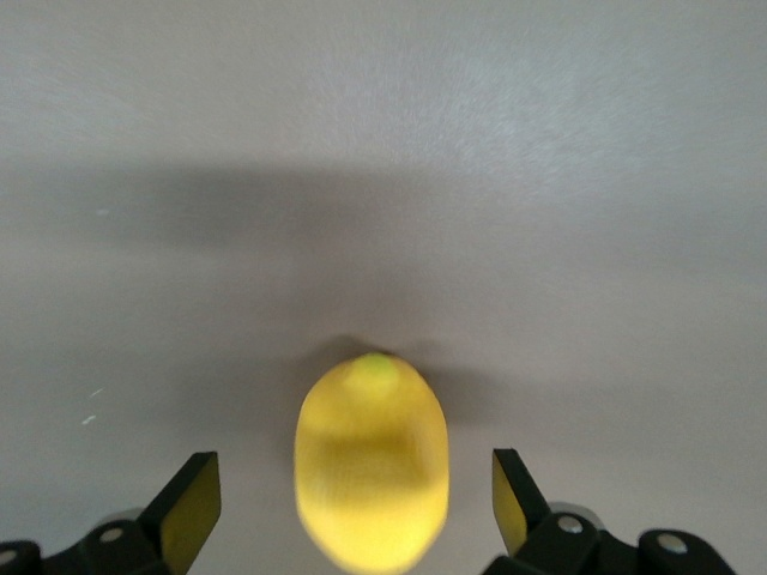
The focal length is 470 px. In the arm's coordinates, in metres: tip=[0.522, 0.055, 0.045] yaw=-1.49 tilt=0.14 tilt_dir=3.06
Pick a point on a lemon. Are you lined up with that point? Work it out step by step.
Lemon: pixel (370, 462)
Spot straight below the gripper: (356, 458)
Gap right in the image ≈ 0.006 m
Gap up in the image ≈ -0.001 m
Image right, in the arm's axes = (cos(yaw), sin(yaw)) = (cos(-1.49), sin(-1.49)) = (0.081, -0.997)
Image up, in the arm's axes = (-sin(yaw), cos(yaw)) = (0.997, 0.081)
Move = gap right * image right + gap up * image up = 0.006 * (0.081, -0.997) + (-0.001) * (0.997, 0.081) = (-0.001, -0.006) m
Goal = tip + move = (0.522, 0.055) + (-0.001, -0.006) = (0.521, 0.049) m
Distance to move = sqrt((-0.001)^2 + (-0.006)^2) = 0.006 m
Lined up (within 0.02 m)? 0.006 < 0.02, so yes
